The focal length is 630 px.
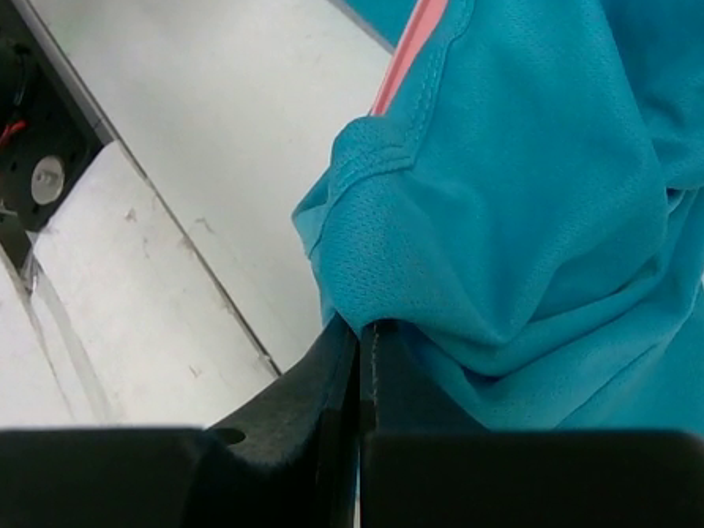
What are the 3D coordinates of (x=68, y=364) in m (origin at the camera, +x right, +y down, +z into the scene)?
(-0.154, 0.054, 0.350)

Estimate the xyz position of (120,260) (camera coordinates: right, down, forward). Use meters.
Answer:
(-0.122, -0.002, 0.337)

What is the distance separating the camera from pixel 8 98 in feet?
1.250

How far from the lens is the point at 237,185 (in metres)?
0.300

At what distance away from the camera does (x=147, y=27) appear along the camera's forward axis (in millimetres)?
351

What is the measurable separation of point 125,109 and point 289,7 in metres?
0.117

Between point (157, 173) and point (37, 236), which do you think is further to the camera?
point (37, 236)

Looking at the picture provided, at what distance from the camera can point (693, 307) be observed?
18.2 centimetres

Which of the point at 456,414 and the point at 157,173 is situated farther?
the point at 157,173

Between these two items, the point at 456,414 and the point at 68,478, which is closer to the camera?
the point at 68,478

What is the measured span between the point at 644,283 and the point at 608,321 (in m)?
0.015

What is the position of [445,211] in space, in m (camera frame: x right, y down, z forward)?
(0.023, -0.013, 0.148)

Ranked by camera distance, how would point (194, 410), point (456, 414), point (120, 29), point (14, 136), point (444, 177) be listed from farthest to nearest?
point (14, 136) → point (120, 29) → point (194, 410) → point (444, 177) → point (456, 414)

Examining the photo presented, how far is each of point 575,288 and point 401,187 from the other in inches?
2.25

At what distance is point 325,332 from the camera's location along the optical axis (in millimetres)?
125

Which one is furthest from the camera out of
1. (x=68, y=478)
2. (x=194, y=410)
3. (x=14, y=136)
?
(x=14, y=136)

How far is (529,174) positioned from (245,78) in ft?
0.615

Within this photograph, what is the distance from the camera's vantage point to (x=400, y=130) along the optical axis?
15.6cm

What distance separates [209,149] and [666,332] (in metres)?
0.226

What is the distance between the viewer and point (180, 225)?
1.042 ft

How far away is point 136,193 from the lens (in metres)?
0.336

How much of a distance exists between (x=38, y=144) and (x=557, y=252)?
0.338 meters

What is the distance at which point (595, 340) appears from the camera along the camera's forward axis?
171 mm
